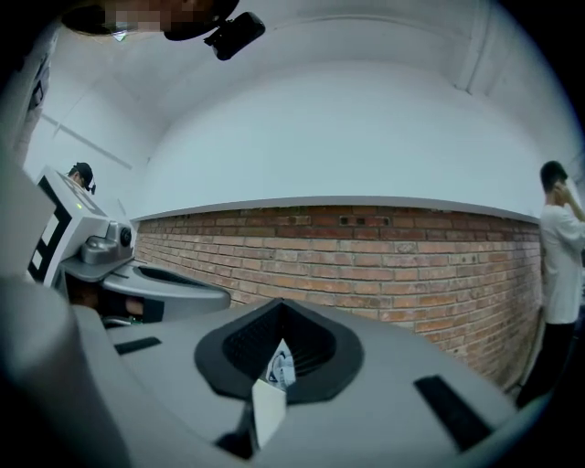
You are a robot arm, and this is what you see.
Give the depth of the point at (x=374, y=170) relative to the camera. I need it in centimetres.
Roughly 45.6 cm.
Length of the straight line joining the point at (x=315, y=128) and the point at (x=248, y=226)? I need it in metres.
Roughly 0.609 m.
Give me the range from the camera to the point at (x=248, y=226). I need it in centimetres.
Roughly 71.9 cm.
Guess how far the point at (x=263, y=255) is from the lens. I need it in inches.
Roughly 25.8 in.
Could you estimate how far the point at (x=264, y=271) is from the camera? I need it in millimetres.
Roughly 636 mm.
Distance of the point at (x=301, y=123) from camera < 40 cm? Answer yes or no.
No.
